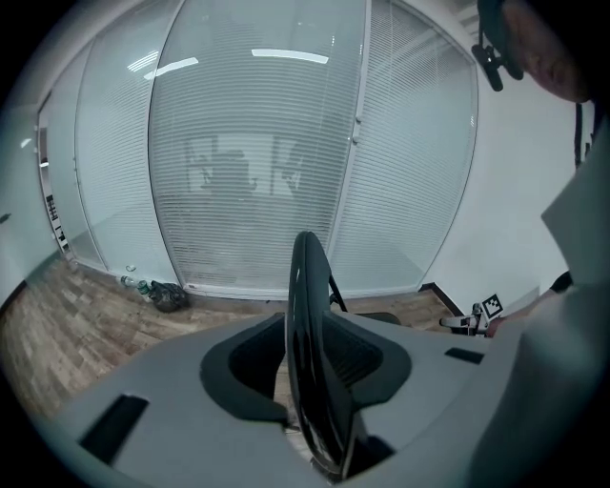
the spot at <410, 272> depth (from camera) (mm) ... 1162
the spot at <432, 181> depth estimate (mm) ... 758
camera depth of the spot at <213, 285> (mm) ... 951
